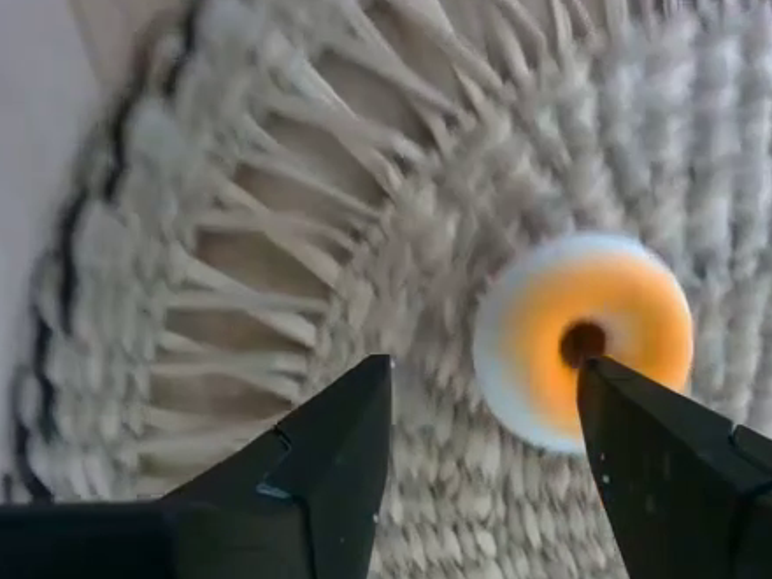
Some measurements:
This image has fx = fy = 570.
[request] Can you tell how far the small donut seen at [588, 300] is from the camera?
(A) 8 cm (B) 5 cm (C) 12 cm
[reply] C
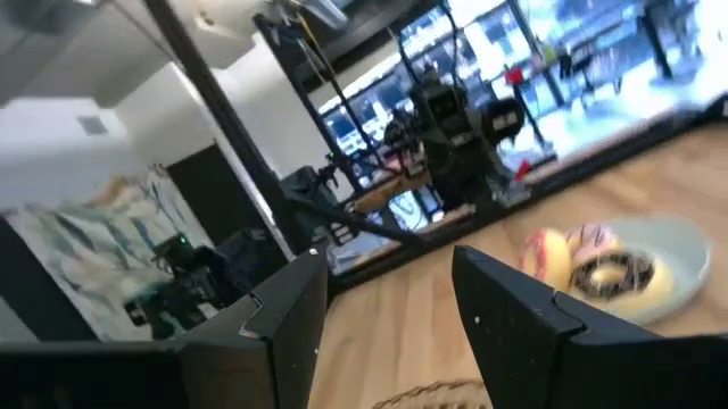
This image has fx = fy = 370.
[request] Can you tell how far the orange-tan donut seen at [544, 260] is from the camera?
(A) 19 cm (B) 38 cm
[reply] B
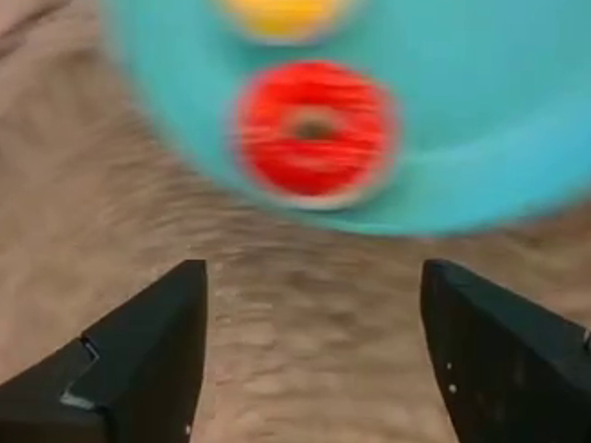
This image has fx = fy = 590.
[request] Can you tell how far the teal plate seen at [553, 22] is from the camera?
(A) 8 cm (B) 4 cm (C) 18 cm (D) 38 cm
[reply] C
